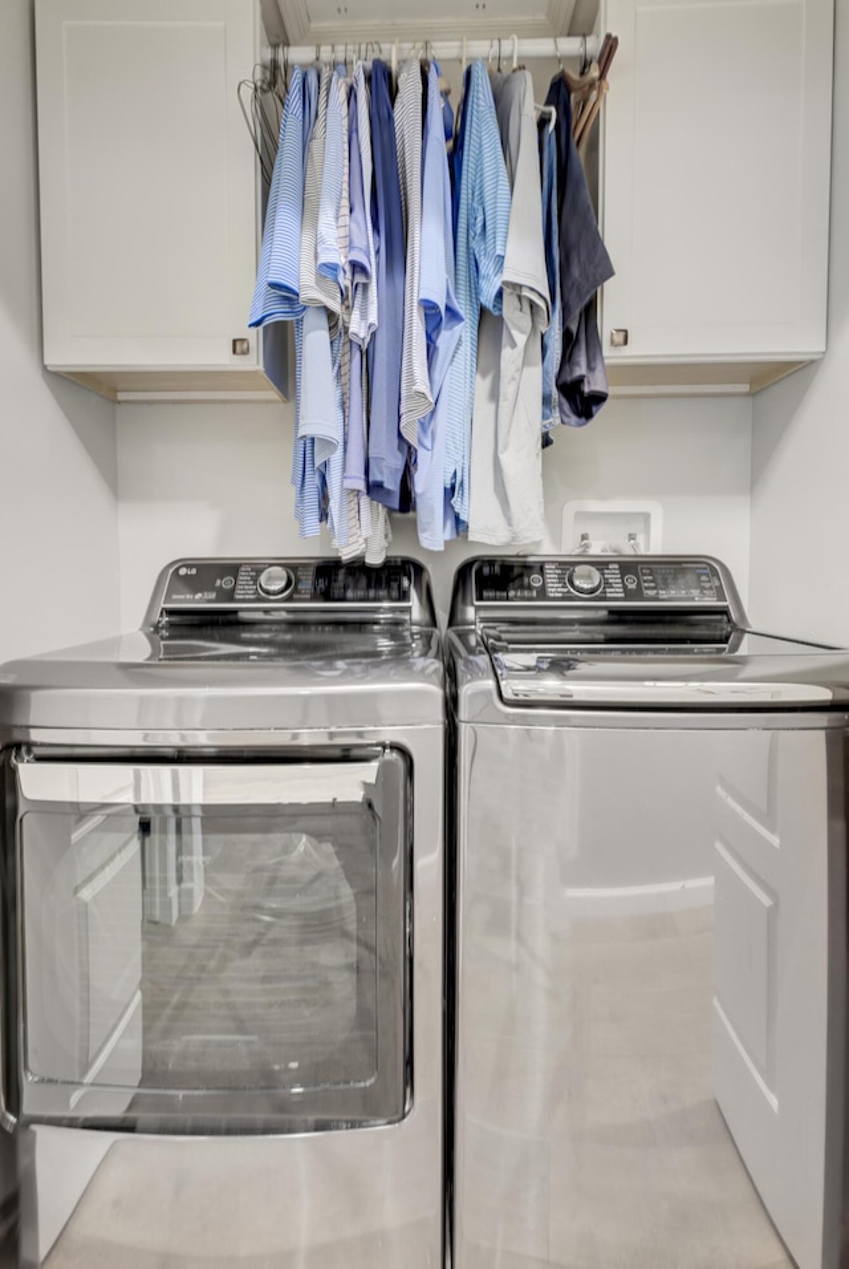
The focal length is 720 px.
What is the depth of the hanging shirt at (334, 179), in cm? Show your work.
Edge pixels: (335, 69), (331, 281)
True size ≈ 37.7 cm
Size in the image = √((335 - 331)² + (281 - 69)²) = 212 px
Depth = focal length × true size / size in the image = 720 × 37.7 / 212 = 128.0 cm
